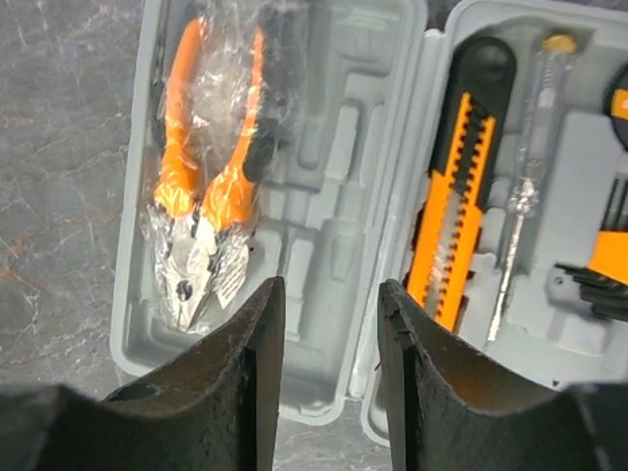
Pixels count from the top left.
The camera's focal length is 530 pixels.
Measured from the camera, point (526, 206) is 22.1 cm away.
Measured from the camera, point (181, 384) is 8.0 cm away.
Point (345, 295) has a depth from the camera of 24.8 cm.
